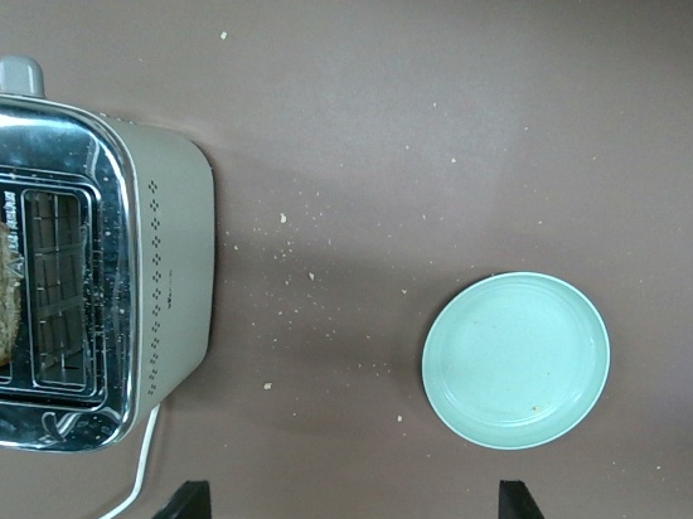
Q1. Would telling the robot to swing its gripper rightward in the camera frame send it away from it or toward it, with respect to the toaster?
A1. away from it

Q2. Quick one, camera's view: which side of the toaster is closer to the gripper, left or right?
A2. right

